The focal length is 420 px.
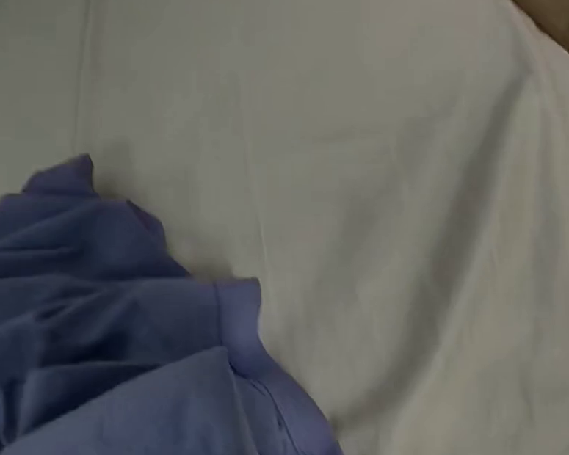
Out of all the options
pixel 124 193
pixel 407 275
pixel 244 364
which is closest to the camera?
pixel 244 364

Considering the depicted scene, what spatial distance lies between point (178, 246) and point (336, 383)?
0.338ft

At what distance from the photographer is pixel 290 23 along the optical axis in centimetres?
27.7

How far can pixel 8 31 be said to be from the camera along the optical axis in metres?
0.32

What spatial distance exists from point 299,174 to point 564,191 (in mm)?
156

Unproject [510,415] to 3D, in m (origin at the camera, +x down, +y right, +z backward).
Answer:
(0.082, 0.108, -0.163)

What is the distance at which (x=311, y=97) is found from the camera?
24.4 cm

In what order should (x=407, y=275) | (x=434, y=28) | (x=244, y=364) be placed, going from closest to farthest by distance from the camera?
(x=244, y=364) < (x=407, y=275) < (x=434, y=28)

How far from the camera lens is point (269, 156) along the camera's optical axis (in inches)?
8.93

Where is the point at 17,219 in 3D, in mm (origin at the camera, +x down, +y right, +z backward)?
(-10, -149, -204)

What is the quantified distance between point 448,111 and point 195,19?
7.41 inches

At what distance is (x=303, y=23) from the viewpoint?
0.28 m

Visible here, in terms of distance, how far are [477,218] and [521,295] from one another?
1.78 inches

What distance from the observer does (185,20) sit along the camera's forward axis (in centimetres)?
28.7

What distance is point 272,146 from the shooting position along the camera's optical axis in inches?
9.04

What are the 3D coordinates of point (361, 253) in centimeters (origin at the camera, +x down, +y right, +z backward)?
(1.2, 3.7, -20.0)

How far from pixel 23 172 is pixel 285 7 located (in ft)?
0.71

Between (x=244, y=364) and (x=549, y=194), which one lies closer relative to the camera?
(x=244, y=364)

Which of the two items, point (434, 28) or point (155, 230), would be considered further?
point (434, 28)

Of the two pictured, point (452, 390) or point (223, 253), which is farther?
point (223, 253)

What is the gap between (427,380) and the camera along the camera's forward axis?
173mm

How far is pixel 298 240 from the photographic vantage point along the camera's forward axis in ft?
0.67

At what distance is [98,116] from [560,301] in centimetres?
29.2
